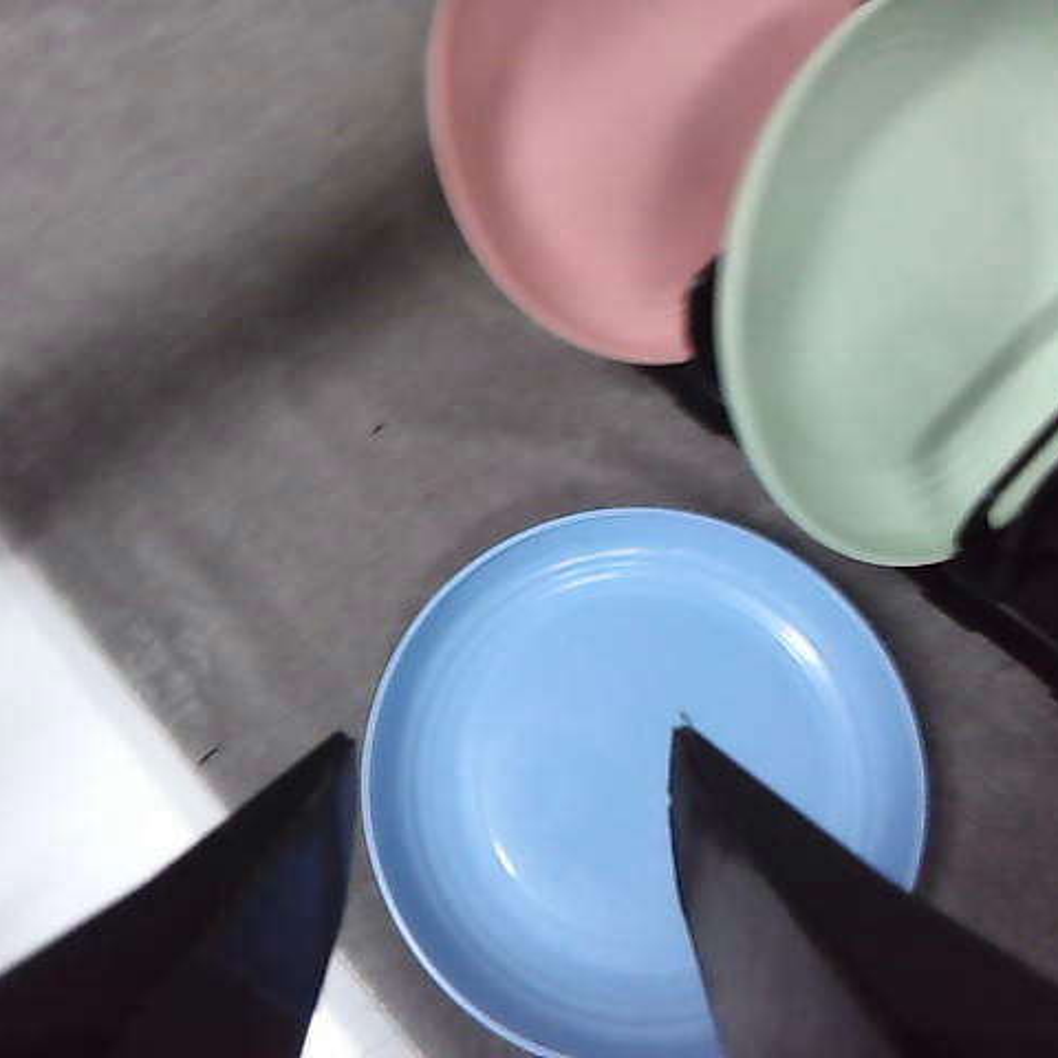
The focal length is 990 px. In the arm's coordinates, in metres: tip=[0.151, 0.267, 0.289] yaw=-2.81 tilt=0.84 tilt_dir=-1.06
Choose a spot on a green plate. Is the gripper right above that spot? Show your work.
Green plate: pixel (942, 241)
Going straight down, the gripper lands at: (645, 929)
Error right in the picture ≈ 0.125 m
Error up in the picture ≈ 0.230 m
Picture right, in the arm's axes = (cos(yaw), sin(yaw)) = (cos(-2.81), sin(-2.81)) = (-0.946, -0.326)
Picture up, in the arm's axes = (-sin(yaw), cos(yaw)) = (0.326, -0.946)
Move = error right × picture right + error up × picture up = 0.125 × (-0.946, -0.326) + 0.230 × (0.326, -0.946) = (-0.043, -0.258) m
New position = tip + move = (0.151, 0.267) + (-0.043, -0.258) = (0.108, 0.009) m
Length of the move = √((-0.043)² + (-0.258)²) = 0.262 m
Lined up (within 0.02 m)? 0.262 ≥ 0.02, so no
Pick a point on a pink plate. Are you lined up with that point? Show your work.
Pink plate: pixel (594, 122)
Going straight down, the gripper lands at: (645, 929)
Error right in the picture ≈ 0.000 m
Error up in the picture ≈ 0.301 m
Picture right, in the arm's axes = (cos(yaw), sin(yaw)) = (cos(-2.81), sin(-2.81)) = (-0.946, -0.326)
Picture up, in the arm's axes = (-sin(yaw), cos(yaw)) = (0.326, -0.946)
Move = error right × picture right + error up × picture up = 0.000 × (-0.946, -0.326) + 0.301 × (0.326, -0.946) = (0.098, -0.285) m
New position = tip + move = (0.151, 0.267) + (0.098, -0.285) = (0.249, -0.018) m
Length of the move = √(0.098² + (-0.285)²) = 0.301 m
Lined up (within 0.02 m)? 0.301 ≥ 0.02, so no
